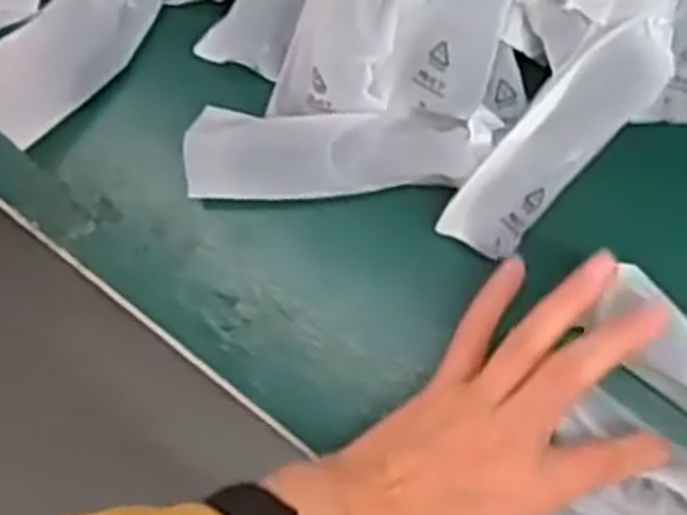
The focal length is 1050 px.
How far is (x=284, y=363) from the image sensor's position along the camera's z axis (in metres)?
0.516

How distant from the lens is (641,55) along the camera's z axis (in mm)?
475

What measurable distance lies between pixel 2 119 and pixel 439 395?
0.816 ft

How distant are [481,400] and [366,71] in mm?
165

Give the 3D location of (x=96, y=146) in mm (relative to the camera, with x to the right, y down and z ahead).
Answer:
(-124, -57, 532)

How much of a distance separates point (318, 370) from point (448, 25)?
0.582ft

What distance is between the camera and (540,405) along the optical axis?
0.433 meters

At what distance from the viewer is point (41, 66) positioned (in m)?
0.510

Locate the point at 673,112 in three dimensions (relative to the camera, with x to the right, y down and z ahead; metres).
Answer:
(0.161, -0.071, 0.497)

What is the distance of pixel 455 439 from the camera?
1.407 ft

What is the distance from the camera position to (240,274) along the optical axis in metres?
0.523

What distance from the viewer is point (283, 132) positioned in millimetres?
499

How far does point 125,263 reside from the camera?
0.526 meters

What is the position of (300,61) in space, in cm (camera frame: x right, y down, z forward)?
(-2.0, -9.5, 50.0)

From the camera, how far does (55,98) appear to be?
1.695 ft

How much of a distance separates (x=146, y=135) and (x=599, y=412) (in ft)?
0.852
